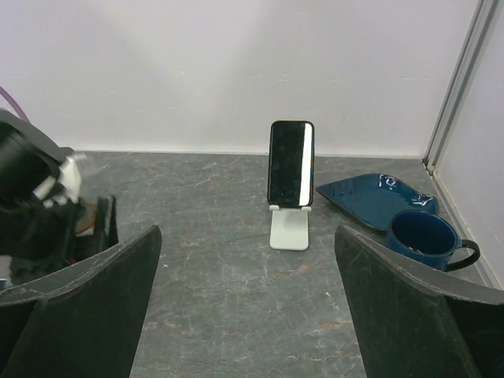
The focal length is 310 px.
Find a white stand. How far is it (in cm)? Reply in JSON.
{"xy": [289, 222], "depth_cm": 56.7}
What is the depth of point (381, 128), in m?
0.721
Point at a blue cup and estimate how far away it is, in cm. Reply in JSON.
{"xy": [419, 235], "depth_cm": 47.6}
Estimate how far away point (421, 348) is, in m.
0.074
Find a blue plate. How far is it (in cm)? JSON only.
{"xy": [373, 197], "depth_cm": 59.1}
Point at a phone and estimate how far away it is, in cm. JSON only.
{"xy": [291, 138], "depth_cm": 52.2}
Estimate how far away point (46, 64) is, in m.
0.736
